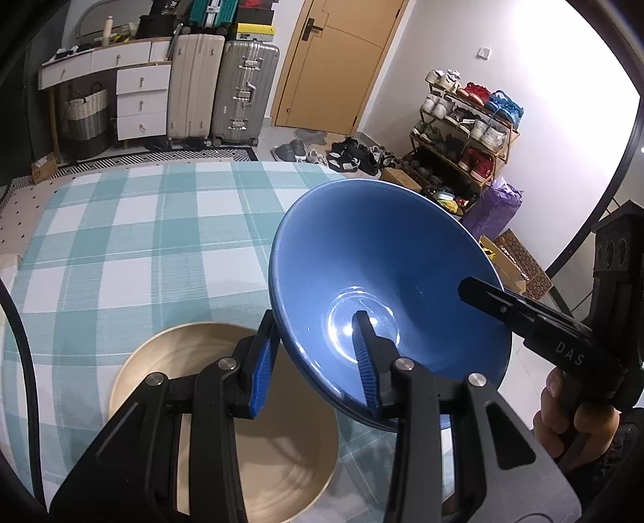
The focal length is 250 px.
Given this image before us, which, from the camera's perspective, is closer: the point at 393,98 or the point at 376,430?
the point at 376,430

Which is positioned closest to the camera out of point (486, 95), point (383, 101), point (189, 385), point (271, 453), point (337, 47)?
point (189, 385)

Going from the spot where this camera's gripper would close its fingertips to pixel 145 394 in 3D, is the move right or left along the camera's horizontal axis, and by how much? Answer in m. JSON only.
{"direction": "left", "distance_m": 0.055}

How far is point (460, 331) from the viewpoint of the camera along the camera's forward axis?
18.0cm

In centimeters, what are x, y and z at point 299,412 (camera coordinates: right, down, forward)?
(-1.6, 18.5, 24.0)

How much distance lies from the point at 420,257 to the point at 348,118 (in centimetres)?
300.2

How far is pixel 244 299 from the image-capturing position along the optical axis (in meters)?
0.34

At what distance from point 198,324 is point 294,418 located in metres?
0.15

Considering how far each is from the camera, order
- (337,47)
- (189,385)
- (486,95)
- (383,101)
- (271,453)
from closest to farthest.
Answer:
(189,385) < (271,453) < (486,95) < (337,47) < (383,101)

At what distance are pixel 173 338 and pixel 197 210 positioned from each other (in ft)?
0.93

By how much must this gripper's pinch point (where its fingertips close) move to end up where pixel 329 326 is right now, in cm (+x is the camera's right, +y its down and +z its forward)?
(1.3, 2.5, 5.7)

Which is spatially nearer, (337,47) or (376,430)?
(376,430)

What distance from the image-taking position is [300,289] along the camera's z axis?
16.3cm

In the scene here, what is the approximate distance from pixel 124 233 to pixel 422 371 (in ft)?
1.55

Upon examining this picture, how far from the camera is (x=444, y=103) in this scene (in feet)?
4.93

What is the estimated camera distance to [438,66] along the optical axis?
1771 millimetres

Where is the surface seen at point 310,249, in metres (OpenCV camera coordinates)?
(-0.003, -0.001, 0.175)

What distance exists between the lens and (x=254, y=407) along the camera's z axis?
0.07 m

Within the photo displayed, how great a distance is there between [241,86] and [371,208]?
5.945 ft

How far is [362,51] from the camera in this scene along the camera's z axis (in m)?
2.04

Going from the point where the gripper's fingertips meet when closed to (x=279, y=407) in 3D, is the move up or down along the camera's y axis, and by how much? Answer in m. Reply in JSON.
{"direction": "down", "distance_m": 0.145}

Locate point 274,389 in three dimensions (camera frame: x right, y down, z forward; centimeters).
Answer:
(-4.6, 16.1, 25.3)

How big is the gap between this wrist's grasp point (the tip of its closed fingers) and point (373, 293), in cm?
10.3

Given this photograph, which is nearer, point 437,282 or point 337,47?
point 437,282

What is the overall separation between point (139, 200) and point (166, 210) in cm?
7.7

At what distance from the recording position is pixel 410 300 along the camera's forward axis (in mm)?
217

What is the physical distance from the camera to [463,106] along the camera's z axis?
59.09 inches
